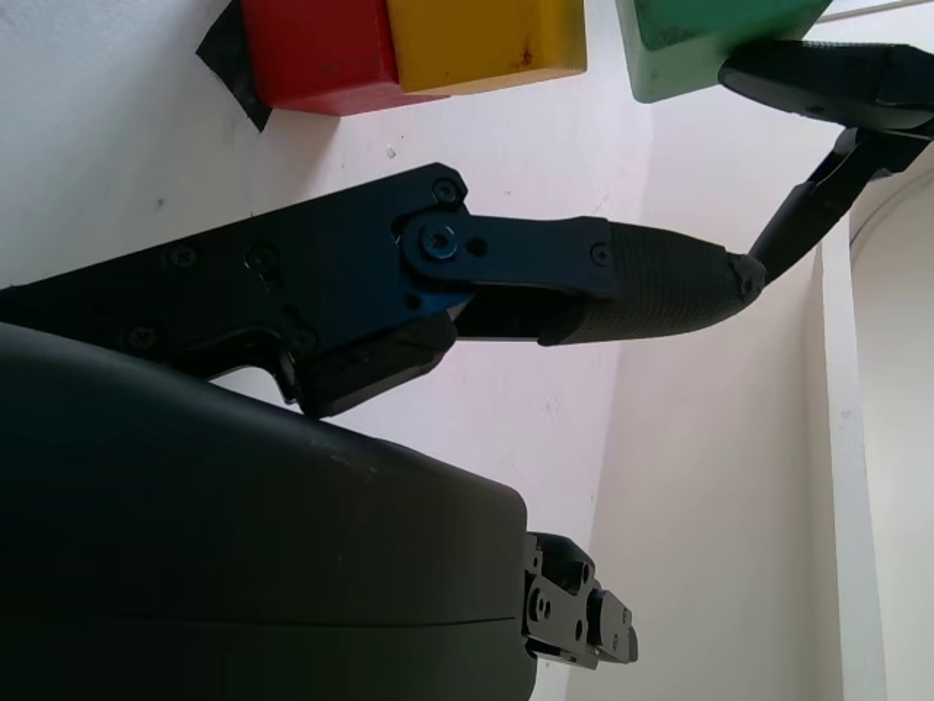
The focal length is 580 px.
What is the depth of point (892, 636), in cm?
69.3
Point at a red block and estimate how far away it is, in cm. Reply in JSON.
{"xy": [323, 54], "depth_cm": 16.5}
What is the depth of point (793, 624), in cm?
69.1
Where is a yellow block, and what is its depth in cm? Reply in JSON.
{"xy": [458, 47], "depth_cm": 15.5}
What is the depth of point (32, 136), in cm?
12.3
